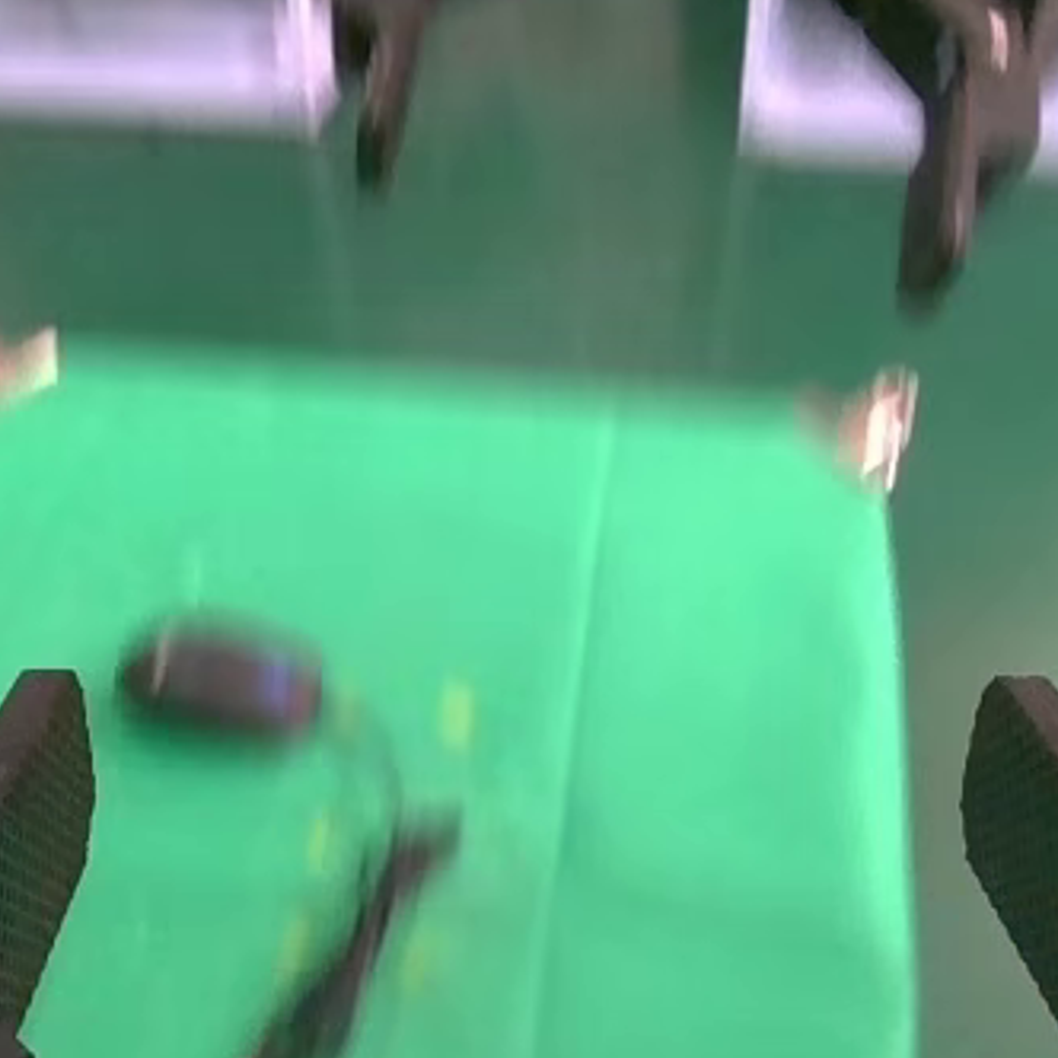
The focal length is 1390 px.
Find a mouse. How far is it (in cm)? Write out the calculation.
Position in the image: (208, 677)
Endpoints: (125, 660), (322, 699)
Apparent size = sqrt((322 - 125)**2 + (699 - 660)**2) = 201 px
Actual size ~ 10.0 cm
Depth = focal length * actual size / apparent size = 1390 * 10.0 / 201 = 69.2 cm
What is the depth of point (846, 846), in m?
0.625
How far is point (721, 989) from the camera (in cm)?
57.9
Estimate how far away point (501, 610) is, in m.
0.729
